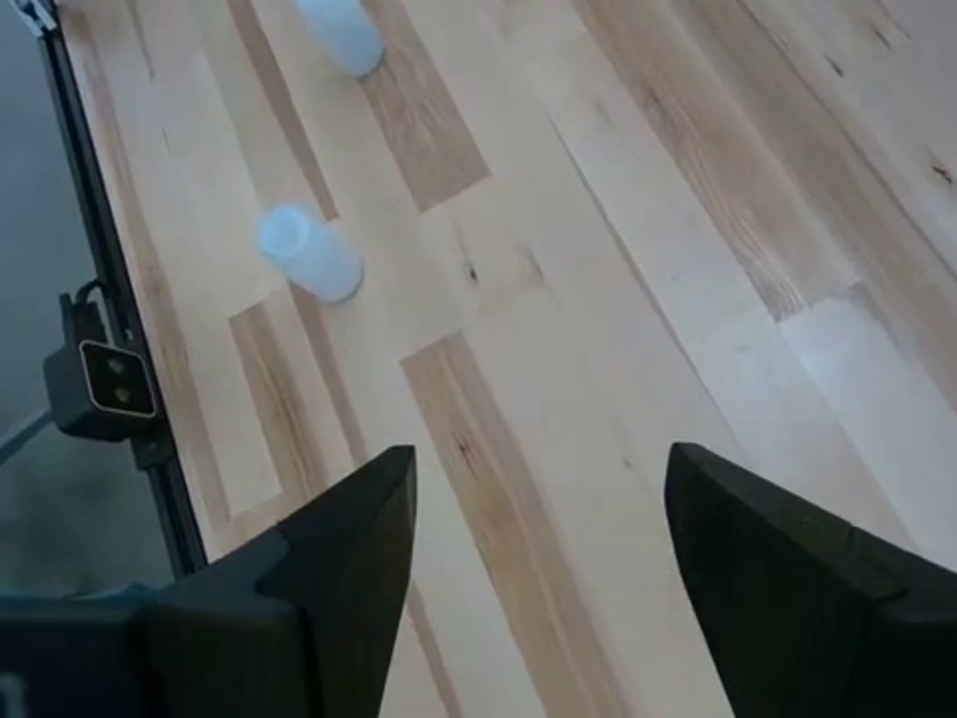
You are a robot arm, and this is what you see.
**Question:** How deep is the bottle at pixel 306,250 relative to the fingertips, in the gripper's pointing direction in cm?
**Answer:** 22.0 centimeters.

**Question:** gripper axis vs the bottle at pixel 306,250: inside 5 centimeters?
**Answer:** No.

